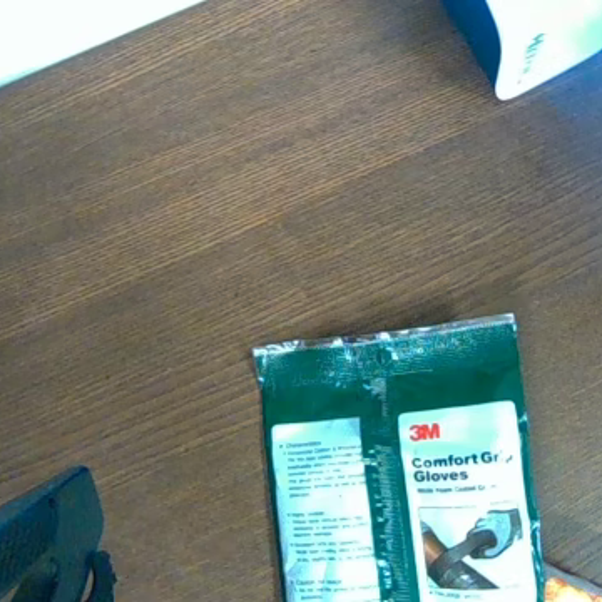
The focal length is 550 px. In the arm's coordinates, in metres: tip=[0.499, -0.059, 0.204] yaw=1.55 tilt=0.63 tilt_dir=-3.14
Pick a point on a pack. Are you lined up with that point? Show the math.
Pack: at (403, 460)
Going straight down, the gripper lands at: (375, 430)
Error right in the image ≈ 0.014 m
Error up in the image ≈ -0.015 m
Image right, in the arm's axes = (cos(yaw), sin(yaw)) = (cos(1.55), sin(1.55)) = (0.021, 1.000)
Image up, in the arm's axes = (-sin(yaw), cos(yaw)) = (-1.000, 0.021)
Move = error right × image right + error up × image up = 0.014 × (0.021, 1.000) + (-0.015) × (-1.000, 0.021) = (0.015, 0.014) m
New position = tip + move = (0.499, -0.059) + (0.015, 0.014) = (0.514, -0.045) m
Length of the move = √(0.015² + 0.014²) = 0.021 m
Lined up (within 0.02 m)? 0.021 ≥ 0.02, so no
